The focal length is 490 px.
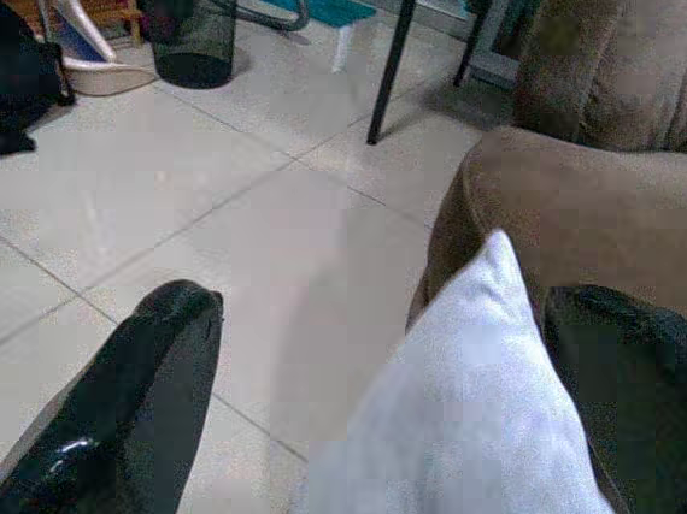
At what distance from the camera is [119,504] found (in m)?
0.06

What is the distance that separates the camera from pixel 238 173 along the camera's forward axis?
40.24 inches

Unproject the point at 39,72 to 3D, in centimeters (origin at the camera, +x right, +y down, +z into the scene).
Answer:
(-61.2, -37.1, 99.0)

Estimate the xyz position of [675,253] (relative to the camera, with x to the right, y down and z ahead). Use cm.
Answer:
(26.3, -0.3, 38.3)

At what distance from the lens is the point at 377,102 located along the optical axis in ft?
3.79

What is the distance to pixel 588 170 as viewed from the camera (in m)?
0.48

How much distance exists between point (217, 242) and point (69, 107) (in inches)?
21.53

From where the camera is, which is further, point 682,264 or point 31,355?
point 31,355

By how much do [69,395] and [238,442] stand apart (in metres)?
0.61

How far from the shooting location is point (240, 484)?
58.0 cm

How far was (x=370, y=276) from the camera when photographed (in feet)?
2.86

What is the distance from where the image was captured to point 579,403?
92 mm

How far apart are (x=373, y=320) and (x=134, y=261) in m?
0.41

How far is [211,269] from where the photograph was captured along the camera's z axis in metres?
0.83

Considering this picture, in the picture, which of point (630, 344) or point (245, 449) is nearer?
point (630, 344)

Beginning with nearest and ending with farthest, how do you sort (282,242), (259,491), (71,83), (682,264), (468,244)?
(682,264) < (468,244) < (259,491) < (282,242) < (71,83)

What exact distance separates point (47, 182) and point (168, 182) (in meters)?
0.21

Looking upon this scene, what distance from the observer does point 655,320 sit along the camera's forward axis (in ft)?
0.24

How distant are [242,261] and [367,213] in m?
0.29

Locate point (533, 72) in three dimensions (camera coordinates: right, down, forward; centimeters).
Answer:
(20.8, -20.2, 53.5)

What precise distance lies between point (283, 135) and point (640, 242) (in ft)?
2.98

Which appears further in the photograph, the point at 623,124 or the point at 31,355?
the point at 31,355

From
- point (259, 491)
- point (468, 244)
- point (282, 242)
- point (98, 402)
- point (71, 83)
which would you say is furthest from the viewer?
point (71, 83)
